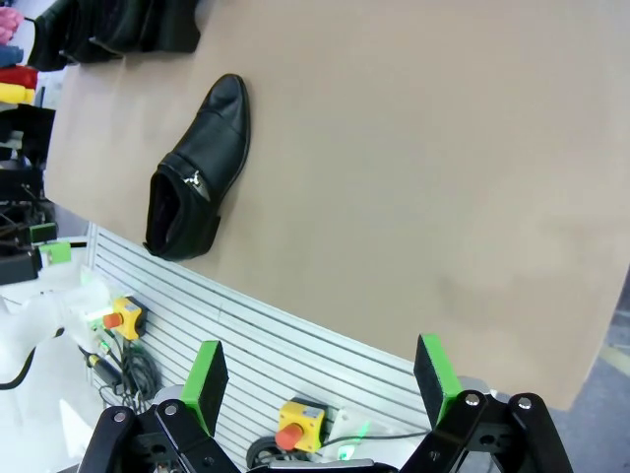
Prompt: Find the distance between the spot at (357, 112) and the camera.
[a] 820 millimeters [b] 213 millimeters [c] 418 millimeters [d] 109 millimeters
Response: c

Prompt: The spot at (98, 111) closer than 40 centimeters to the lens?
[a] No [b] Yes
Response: a

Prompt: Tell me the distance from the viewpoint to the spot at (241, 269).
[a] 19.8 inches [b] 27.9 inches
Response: a

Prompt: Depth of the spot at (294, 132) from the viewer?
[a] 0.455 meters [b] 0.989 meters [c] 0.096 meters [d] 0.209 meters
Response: a

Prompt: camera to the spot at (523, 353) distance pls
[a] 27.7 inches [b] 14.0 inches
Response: b

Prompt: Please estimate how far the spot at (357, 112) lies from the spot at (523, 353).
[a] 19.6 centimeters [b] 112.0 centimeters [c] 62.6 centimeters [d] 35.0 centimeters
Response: d

